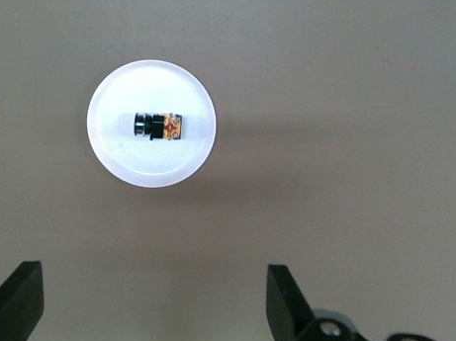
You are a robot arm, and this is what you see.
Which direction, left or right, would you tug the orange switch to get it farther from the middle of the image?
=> left
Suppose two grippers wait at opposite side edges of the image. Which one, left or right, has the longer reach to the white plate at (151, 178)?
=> right
